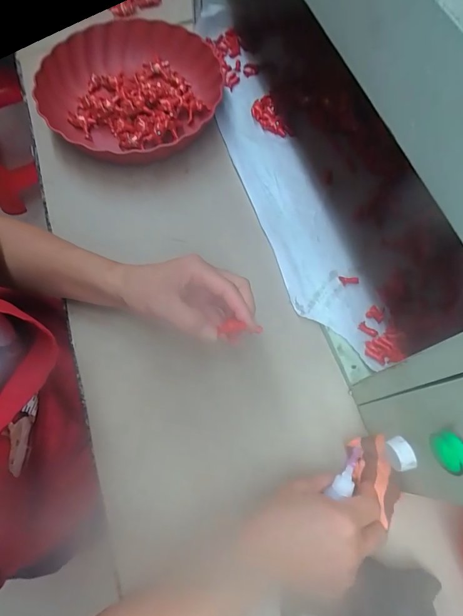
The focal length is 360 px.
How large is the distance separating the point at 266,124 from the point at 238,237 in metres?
0.17

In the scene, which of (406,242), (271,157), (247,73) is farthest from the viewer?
(247,73)

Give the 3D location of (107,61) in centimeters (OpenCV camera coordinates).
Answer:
(-18.1, -36.0, 51.9)

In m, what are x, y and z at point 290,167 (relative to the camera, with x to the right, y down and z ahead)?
(0.076, -0.183, 0.461)

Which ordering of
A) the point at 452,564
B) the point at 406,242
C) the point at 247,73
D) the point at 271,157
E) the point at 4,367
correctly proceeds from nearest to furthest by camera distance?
the point at 4,367
the point at 452,564
the point at 406,242
the point at 271,157
the point at 247,73

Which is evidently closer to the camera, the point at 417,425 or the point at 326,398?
the point at 417,425

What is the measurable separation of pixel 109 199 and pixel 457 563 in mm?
547

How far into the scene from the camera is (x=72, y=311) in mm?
397

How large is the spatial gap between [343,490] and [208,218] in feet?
1.11

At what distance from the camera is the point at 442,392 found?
239 millimetres

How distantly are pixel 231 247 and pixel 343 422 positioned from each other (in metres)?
0.24

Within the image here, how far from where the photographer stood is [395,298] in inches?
15.86

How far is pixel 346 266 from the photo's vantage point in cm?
41.1

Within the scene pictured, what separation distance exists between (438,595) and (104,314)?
0.42 meters

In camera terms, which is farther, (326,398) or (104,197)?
(104,197)

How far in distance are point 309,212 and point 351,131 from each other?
142 mm

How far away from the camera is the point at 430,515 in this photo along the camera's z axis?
1.107 ft

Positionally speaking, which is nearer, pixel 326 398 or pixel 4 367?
pixel 4 367

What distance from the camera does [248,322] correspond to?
305mm

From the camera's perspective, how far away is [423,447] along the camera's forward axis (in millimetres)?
277

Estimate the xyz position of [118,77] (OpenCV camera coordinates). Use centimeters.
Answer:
(-16.1, -32.9, 50.7)

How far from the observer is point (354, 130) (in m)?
0.48

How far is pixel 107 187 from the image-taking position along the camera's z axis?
1.556ft
